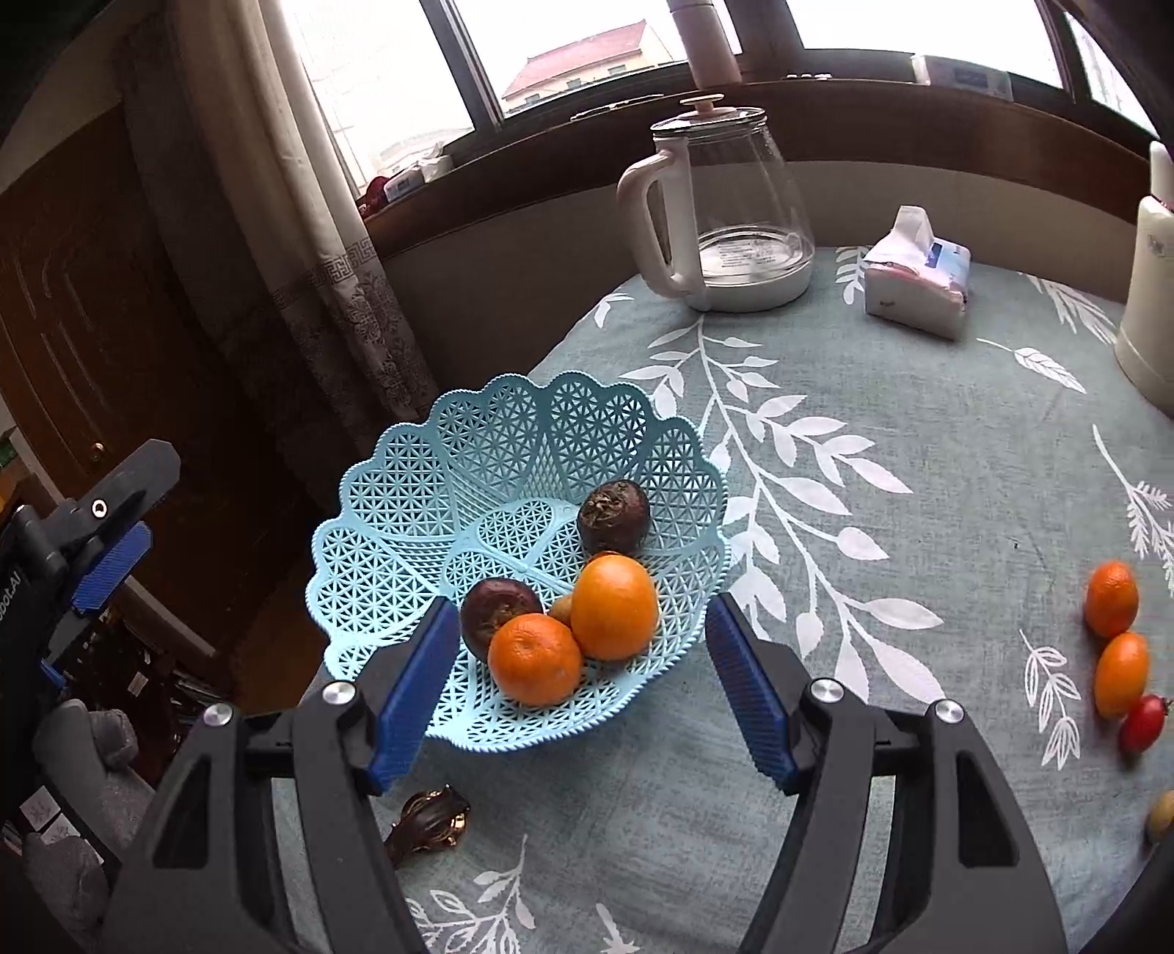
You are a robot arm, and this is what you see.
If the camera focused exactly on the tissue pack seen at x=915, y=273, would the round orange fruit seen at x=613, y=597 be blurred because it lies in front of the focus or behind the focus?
in front of the focus
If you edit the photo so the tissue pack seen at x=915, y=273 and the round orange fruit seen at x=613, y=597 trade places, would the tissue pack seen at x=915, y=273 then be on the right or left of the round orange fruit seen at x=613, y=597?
left
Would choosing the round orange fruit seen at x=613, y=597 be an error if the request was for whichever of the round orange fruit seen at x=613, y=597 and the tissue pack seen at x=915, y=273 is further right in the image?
yes
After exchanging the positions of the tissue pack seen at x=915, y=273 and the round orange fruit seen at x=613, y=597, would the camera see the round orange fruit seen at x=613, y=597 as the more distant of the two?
yes
